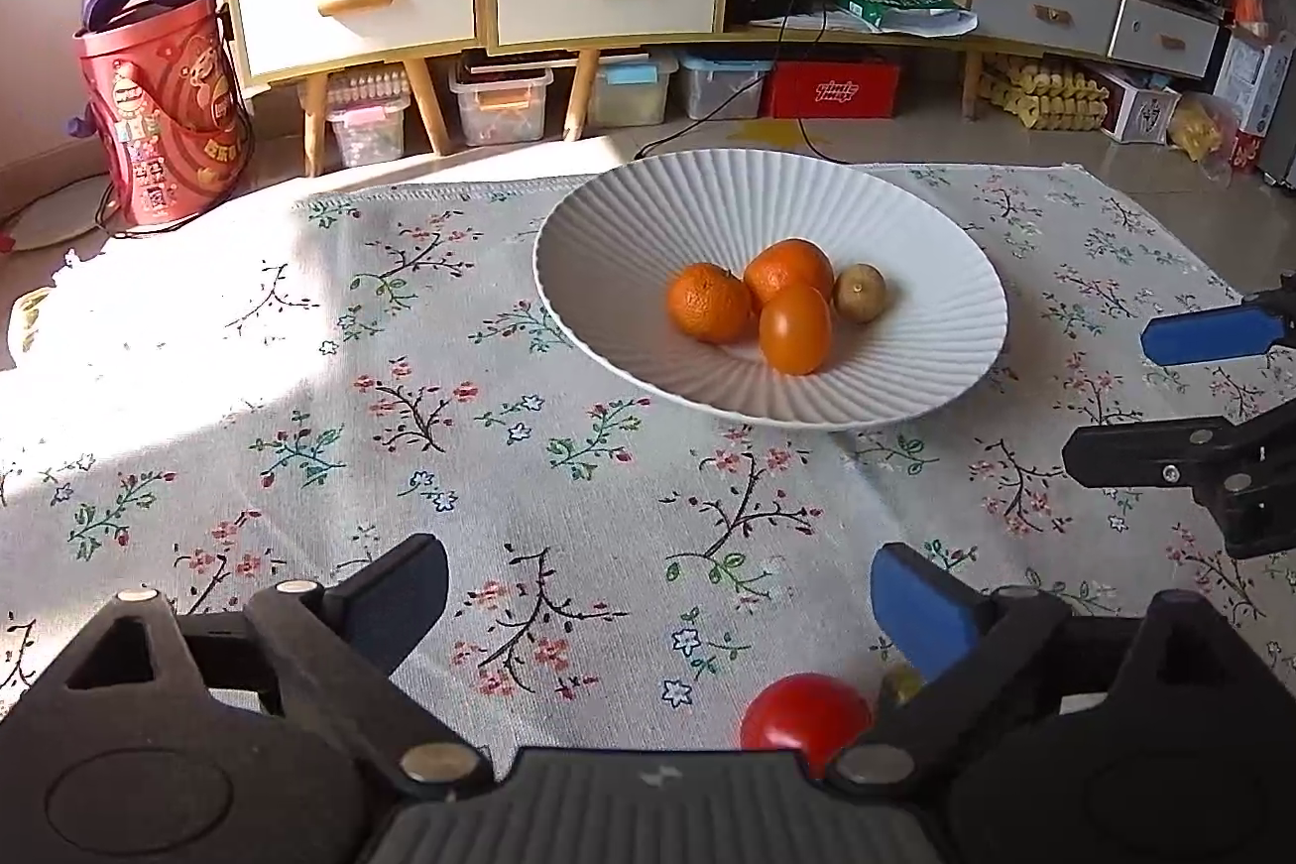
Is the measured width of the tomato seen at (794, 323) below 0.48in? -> No
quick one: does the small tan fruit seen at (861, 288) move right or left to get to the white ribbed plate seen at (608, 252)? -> Left
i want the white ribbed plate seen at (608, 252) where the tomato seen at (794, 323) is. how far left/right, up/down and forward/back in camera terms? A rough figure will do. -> 3in right / 1in down / 2in back
